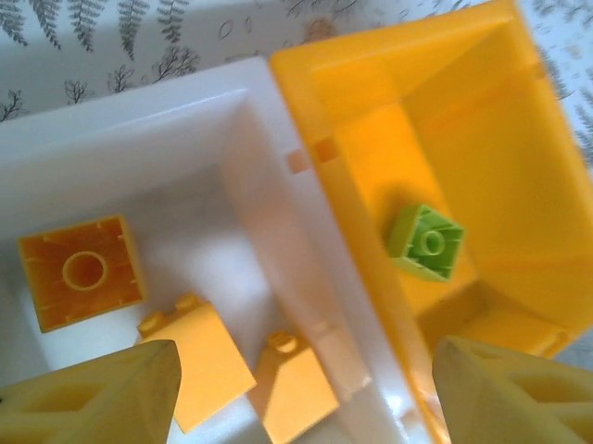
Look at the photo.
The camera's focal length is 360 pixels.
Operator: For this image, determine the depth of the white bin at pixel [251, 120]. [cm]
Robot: About 11.6 centimetres
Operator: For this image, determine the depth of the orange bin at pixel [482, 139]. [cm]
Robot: About 19.3 centimetres
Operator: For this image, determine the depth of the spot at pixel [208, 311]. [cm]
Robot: About 13.9 centimetres
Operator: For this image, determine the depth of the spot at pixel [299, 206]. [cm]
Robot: About 11.0 centimetres
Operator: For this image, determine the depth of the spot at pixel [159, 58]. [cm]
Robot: About 17.8 centimetres
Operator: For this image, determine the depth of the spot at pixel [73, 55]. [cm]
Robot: About 16.5 centimetres
